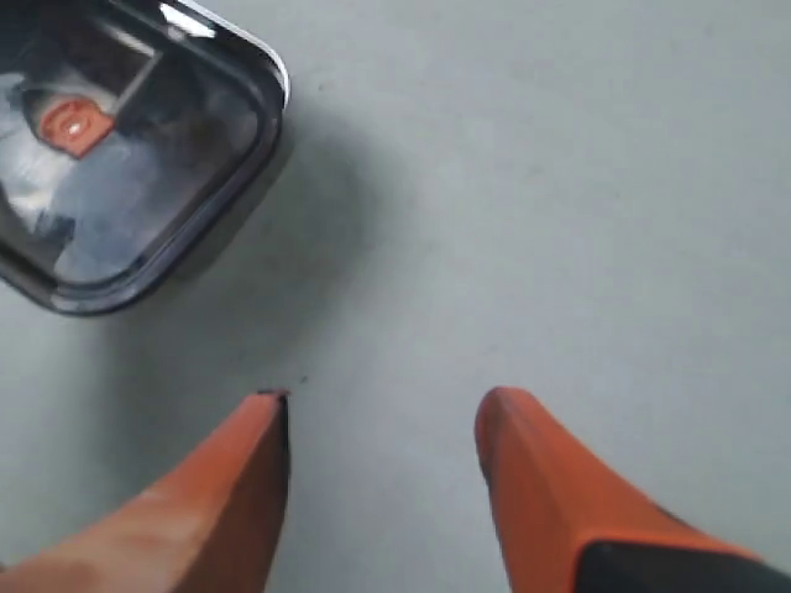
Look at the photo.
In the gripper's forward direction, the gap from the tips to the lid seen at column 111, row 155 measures 22 cm.
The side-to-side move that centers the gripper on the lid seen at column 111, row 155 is 14 cm to the left.
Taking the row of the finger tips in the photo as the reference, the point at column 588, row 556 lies below it.
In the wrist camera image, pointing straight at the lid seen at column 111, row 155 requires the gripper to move up.
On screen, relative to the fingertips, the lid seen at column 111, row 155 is higher.
